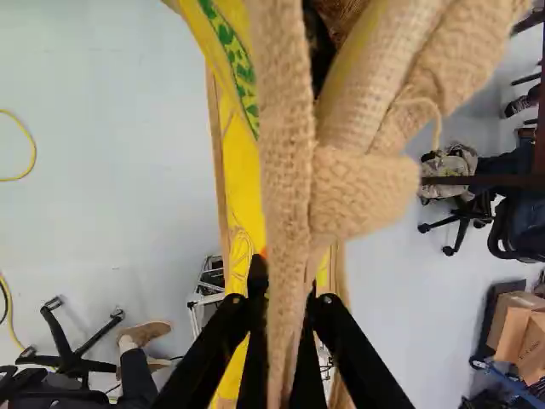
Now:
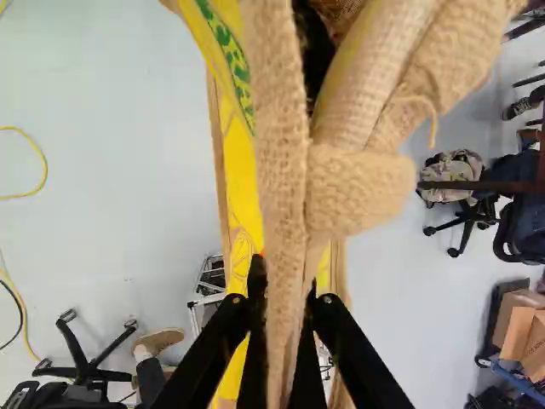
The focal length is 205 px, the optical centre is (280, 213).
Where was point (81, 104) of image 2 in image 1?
[72, 88]
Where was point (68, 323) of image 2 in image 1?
[53, 311]
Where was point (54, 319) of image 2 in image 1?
[39, 306]
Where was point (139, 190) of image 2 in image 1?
[128, 177]
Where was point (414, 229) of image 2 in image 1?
[409, 227]
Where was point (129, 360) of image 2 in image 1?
[113, 351]
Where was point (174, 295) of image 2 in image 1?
[163, 286]
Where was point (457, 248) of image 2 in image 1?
[452, 246]
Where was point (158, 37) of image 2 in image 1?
[152, 23]
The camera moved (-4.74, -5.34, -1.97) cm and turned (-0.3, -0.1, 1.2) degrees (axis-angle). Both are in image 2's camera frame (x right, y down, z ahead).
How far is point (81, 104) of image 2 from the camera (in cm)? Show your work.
Match in image 1: (72, 88)
Lens distortion: too large to triangulate
Estimated depth ≈ 98.8 cm
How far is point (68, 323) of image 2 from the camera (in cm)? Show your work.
Match in image 1: (53, 311)
Lens distortion: too large to triangulate
Estimated depth ≈ 111.0 cm
